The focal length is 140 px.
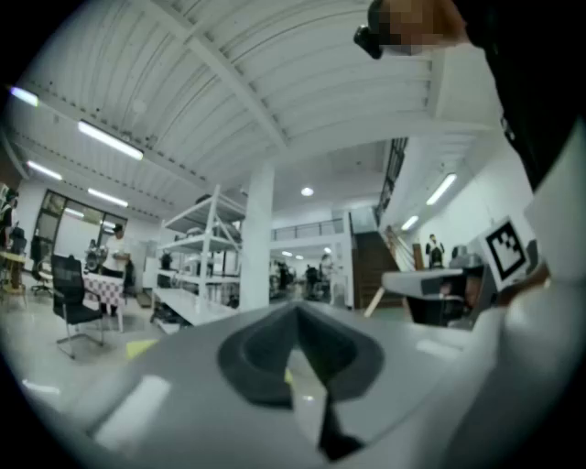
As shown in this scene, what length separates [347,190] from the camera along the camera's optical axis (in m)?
6.482

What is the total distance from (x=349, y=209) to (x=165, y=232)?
8.178 m

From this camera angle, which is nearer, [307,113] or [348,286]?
[307,113]

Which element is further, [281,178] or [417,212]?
[281,178]

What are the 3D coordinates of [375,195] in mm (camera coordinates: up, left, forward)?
(2008, -4215, 6351)

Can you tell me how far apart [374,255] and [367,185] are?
3851mm

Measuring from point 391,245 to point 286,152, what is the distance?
444.6cm

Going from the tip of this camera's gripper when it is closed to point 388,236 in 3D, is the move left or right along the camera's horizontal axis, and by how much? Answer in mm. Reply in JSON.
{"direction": "right", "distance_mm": 3320}

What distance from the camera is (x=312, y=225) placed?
7.234 metres

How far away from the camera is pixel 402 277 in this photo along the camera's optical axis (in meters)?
0.137

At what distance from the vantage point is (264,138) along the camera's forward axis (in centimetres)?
168.5

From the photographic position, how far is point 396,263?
3.437 meters

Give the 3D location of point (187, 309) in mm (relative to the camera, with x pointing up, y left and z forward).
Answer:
(-882, 1255, 1277)

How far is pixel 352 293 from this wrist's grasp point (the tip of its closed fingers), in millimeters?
2998

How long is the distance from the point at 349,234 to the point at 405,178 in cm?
169.7

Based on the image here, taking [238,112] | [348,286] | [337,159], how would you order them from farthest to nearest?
[337,159], [348,286], [238,112]

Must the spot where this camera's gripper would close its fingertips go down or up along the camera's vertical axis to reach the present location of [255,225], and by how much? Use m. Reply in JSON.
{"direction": "up", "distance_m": 0.154}

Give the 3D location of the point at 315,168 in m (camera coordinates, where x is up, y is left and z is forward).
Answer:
(2.889, -0.943, 5.612)

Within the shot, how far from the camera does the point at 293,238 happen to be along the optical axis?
7471 millimetres

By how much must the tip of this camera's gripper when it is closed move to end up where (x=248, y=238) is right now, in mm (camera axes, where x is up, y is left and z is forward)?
(8, 517, 1408)

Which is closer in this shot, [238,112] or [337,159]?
[238,112]

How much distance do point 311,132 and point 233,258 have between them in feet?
21.830

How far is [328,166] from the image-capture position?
5.489m

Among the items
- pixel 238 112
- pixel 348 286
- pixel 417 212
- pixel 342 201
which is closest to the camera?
pixel 238 112

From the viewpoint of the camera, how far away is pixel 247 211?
163.9 centimetres

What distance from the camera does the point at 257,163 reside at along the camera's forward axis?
1.828 metres

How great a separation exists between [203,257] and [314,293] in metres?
3.619
